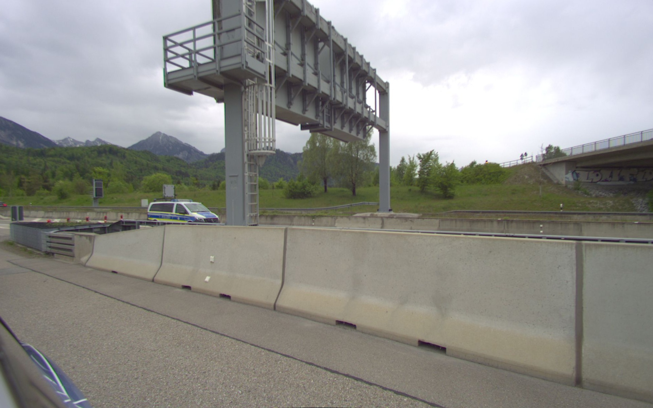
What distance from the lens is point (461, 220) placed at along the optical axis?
2022 cm

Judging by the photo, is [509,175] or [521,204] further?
[509,175]

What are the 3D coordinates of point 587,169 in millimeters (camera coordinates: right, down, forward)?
(39801, -4830, 50850)

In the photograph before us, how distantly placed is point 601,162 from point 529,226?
1535 inches

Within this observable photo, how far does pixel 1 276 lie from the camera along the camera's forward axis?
310 inches

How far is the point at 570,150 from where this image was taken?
164 feet

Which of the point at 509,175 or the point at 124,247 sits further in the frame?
the point at 509,175

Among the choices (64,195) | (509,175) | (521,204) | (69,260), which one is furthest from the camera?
(64,195)

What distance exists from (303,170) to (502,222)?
135 feet

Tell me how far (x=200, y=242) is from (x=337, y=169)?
147 ft

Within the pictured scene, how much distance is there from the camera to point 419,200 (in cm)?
4927

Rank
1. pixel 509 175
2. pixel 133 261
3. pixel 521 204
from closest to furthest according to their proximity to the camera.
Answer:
pixel 133 261, pixel 521 204, pixel 509 175

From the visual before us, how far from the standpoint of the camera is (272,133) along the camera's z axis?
9.41 metres

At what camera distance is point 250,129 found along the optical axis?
9.48 metres

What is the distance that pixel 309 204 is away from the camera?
5025 cm

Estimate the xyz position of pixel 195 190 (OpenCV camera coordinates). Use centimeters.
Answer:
(-2891, -281, 7791)

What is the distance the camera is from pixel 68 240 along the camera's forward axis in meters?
10.4

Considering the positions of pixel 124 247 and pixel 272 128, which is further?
pixel 272 128

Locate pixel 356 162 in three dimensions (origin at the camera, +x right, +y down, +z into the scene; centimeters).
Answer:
(511, -576, 4925)

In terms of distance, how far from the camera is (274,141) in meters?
9.32

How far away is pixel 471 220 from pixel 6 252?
72.5ft

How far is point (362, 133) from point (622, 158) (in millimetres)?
41582

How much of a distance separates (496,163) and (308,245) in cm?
6581
